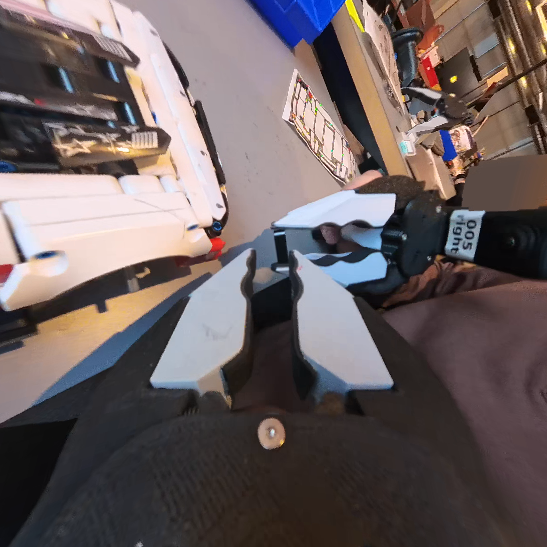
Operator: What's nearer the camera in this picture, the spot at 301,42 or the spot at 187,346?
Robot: The spot at 187,346
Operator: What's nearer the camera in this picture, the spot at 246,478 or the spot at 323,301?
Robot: The spot at 246,478
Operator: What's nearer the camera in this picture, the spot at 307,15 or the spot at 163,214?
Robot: The spot at 163,214
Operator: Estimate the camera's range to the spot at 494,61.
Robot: 4.623 m
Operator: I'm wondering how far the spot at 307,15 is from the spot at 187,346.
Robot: 0.517 m
